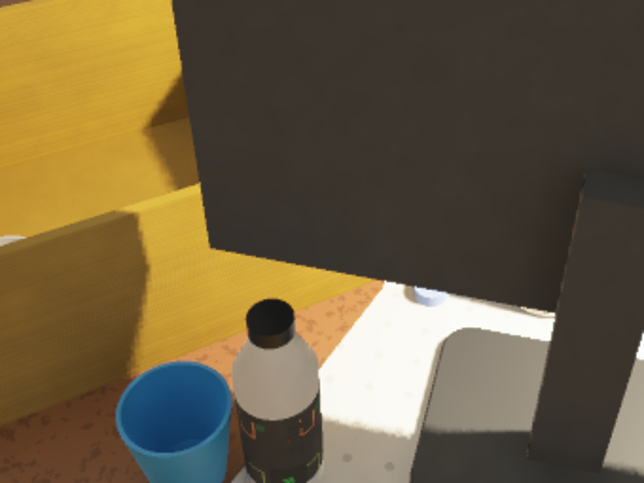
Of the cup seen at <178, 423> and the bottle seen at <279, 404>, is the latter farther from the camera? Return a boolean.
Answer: False
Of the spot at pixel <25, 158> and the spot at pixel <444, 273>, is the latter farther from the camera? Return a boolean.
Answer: False
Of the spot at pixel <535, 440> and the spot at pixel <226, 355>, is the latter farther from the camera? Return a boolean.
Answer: True
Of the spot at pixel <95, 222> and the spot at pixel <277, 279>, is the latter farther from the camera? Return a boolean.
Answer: True
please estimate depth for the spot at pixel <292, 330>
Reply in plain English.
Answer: 59.9 centimetres from the camera.
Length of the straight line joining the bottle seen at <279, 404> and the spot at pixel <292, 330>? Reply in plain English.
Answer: Best guess: 5.2 centimetres.
